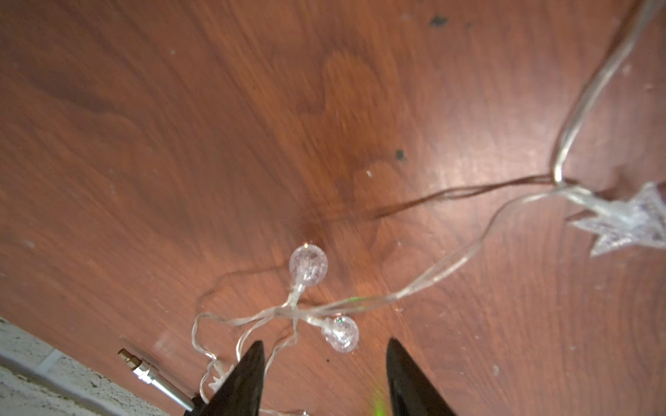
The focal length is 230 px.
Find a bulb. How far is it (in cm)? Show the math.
Location: (341, 328)
Opposite edges: (325, 337), (358, 331)
Span in the image = √((358 - 325)² + (337 - 331)²) = 34 px
Real span ≈ 2.1 cm
Depth = focal length · real span / span in the image = 230 · 2.1 / 34 = 14.2 cm
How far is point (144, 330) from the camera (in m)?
0.19
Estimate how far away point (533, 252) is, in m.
0.09
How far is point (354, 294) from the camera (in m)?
0.12
